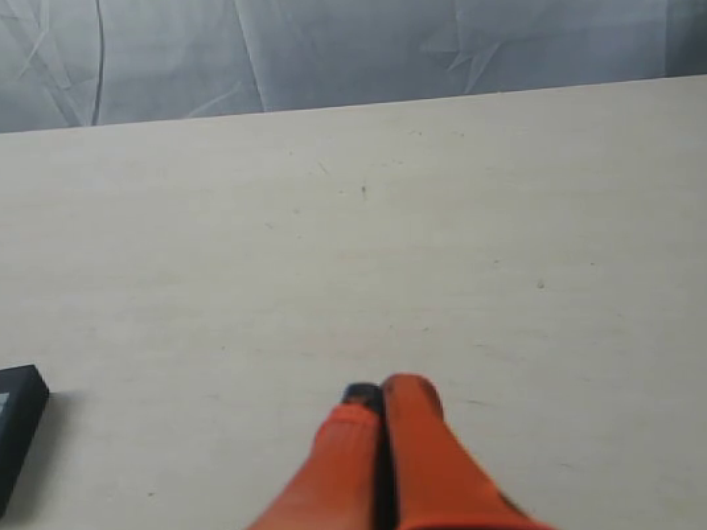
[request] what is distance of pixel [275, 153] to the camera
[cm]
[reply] 59.5 cm
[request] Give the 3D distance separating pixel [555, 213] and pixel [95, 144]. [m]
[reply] 0.443 m
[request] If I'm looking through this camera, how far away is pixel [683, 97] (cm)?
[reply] 61.0 cm
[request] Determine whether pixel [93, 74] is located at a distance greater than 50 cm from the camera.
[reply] yes
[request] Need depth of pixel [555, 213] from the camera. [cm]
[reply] 47.2 cm
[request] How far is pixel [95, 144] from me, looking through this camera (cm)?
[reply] 64.7 cm
